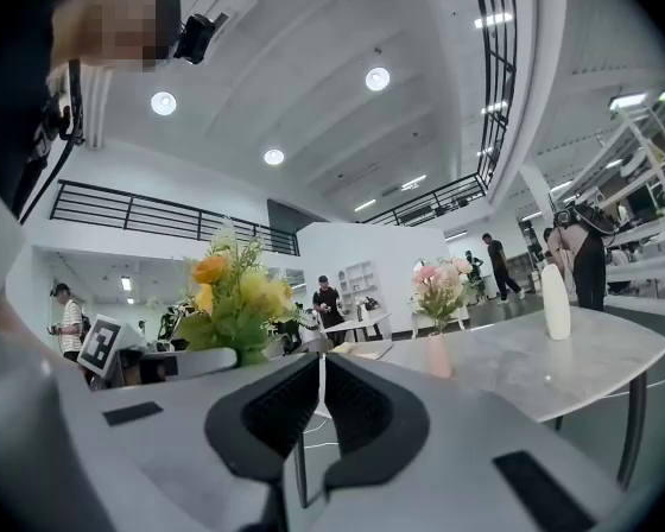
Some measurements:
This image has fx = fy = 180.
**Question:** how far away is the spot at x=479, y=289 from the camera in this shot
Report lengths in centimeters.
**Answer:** Approx. 381 cm

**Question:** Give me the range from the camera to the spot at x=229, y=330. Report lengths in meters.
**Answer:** Approx. 0.16 m

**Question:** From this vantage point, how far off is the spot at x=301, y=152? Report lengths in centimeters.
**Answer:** Approx. 452 cm

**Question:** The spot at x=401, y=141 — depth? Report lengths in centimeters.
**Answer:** Approx. 443 cm

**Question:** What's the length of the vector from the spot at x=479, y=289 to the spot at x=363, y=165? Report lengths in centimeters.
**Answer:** Approx. 482 cm

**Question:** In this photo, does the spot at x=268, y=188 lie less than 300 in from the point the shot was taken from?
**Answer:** Yep

